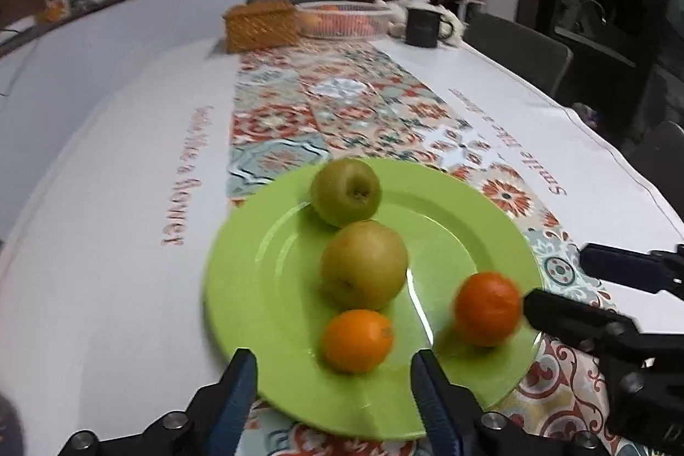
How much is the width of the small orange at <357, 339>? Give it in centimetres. 3.6 cm.
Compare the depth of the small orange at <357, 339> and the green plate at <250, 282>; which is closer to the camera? The small orange.
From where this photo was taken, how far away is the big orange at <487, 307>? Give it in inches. 6.2 in.
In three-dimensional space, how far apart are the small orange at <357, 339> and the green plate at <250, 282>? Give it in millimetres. 79 mm.
